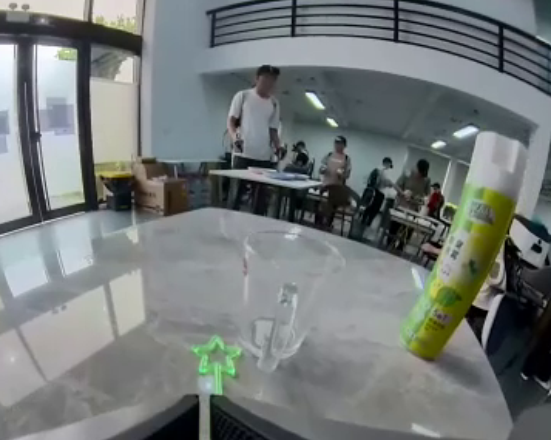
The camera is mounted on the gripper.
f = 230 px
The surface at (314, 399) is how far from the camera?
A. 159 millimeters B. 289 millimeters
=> A
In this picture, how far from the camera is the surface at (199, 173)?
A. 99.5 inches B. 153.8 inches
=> B
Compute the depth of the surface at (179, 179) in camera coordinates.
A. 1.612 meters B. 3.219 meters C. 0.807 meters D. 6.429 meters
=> B
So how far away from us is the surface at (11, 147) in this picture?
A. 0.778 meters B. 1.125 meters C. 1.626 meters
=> C
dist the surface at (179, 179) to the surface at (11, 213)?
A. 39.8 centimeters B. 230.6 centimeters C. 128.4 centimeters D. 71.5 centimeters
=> B
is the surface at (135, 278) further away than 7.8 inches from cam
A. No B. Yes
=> B
